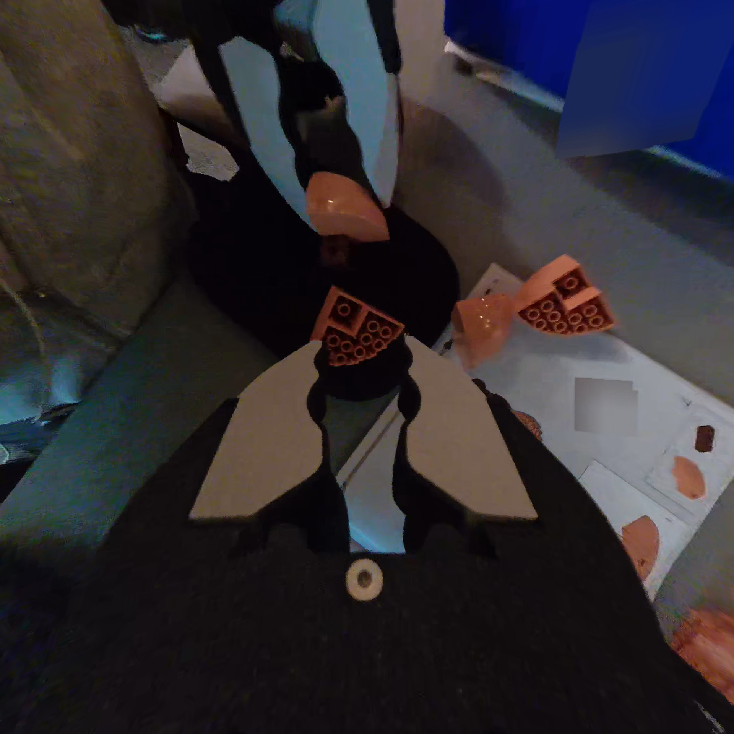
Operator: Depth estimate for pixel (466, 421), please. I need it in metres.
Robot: Pixel (466, 421) sits about 0.084m away.
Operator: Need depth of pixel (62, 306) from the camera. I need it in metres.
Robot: About 0.178m from the camera.
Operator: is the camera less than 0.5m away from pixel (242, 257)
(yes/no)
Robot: yes
